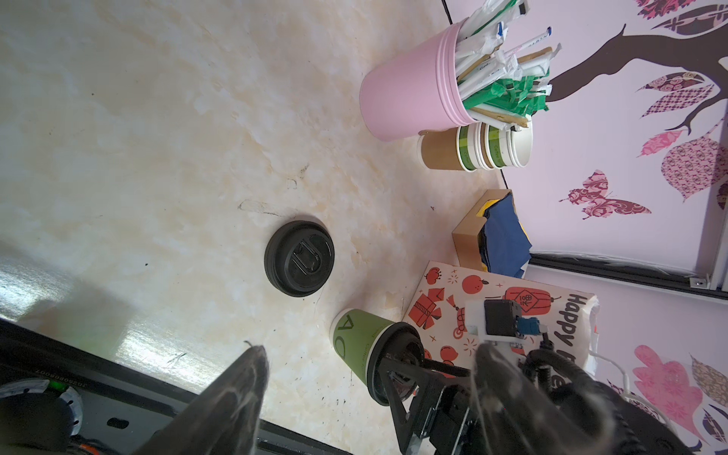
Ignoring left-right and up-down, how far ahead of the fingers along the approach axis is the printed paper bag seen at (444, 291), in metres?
around 0.282 m
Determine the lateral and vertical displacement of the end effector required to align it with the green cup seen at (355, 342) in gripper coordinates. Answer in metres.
0.013 m to the left; 0.187 m down
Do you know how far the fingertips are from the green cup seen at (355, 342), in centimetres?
around 24.5 cm
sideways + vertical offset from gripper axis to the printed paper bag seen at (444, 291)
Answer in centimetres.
13.9 cm to the right; 22.1 cm down
